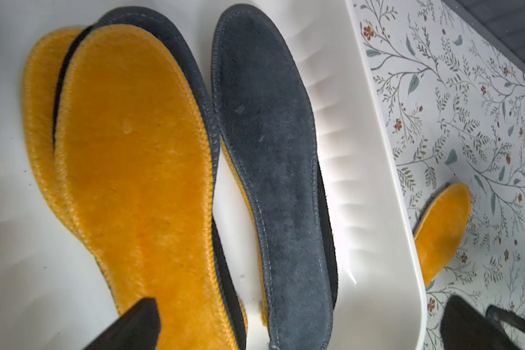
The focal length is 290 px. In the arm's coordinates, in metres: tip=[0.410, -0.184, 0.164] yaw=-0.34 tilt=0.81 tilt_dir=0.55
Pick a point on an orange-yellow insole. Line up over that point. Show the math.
Orange-yellow insole: pixel (441, 229)
Where the gripper would land: (207, 252)
Gap right in the image ≈ 0.302 m
Gap up in the image ≈ -0.012 m (measured in the arm's xy plane; from this camera angle, the point appears above the landing spot)
Image right, in the arm's axes = (cos(yaw), sin(yaw)) = (cos(-0.34), sin(-0.34)) = (0.943, -0.333)
Image up, in the arm's axes = (-sin(yaw), cos(yaw)) = (0.333, 0.943)
Move = gap right · image right + gap up · image up = 0.302 · (0.943, -0.333) + (-0.012) · (0.333, 0.943) = (0.281, -0.112) m
New position = tip + move = (0.410, -0.184) + (0.281, -0.112) = (0.691, -0.296) m
Distance to move = √(0.281² + (-0.112)²) = 0.302 m
Lined up already (within 0.02 m)? 0.302 ≥ 0.02, so no
